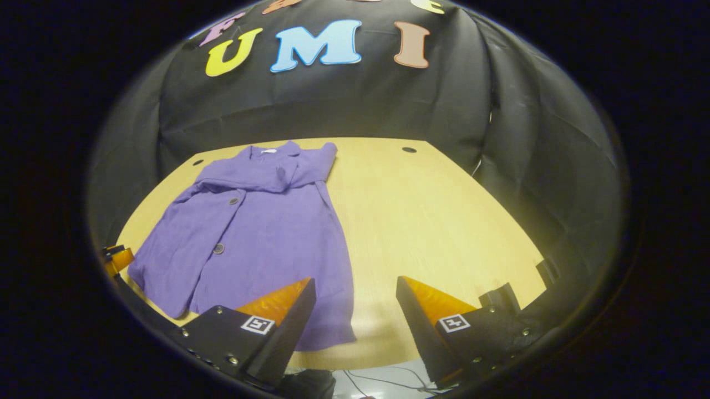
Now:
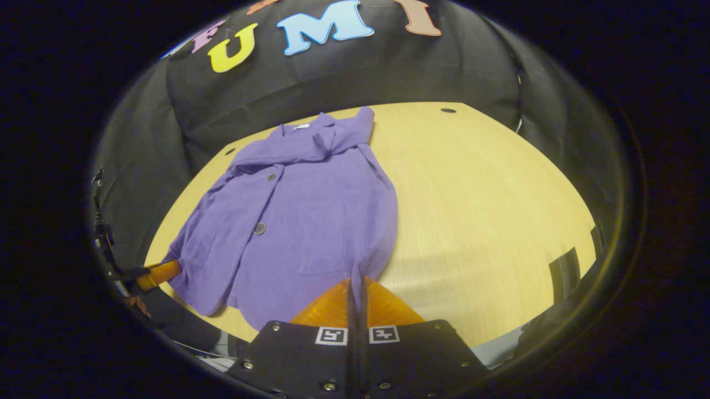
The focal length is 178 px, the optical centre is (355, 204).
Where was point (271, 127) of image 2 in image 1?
[240, 145]
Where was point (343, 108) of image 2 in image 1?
[311, 137]
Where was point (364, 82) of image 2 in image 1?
[336, 113]
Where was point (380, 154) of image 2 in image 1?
[336, 190]
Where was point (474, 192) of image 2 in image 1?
[412, 234]
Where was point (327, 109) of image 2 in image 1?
[297, 135]
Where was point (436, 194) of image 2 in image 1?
[376, 235]
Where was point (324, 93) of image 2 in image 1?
[296, 119]
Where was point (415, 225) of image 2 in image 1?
[353, 261]
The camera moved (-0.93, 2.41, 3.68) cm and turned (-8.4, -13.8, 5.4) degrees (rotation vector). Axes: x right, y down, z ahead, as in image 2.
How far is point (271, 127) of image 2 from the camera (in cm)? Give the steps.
Match in image 1: (240, 145)
Lens distortion: too large to triangulate
Estimated depth ≈ 64.4 cm
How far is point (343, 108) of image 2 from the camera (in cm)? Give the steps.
Match in image 1: (311, 137)
Lens distortion: too large to triangulate
Estimated depth ≈ 59.0 cm
